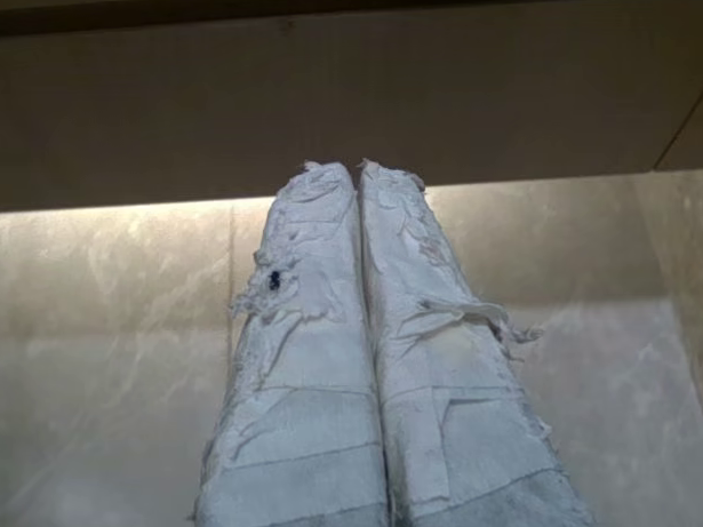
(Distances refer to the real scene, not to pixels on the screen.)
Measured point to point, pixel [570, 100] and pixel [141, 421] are 613 mm apart.
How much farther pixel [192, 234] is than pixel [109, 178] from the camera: 271 mm.
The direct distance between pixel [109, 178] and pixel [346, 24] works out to 316 mm.
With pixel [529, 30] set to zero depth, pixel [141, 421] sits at 295 mm.
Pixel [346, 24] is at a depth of 580 mm.
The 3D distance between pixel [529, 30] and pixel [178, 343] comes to 582 mm.
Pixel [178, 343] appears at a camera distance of 946 mm.
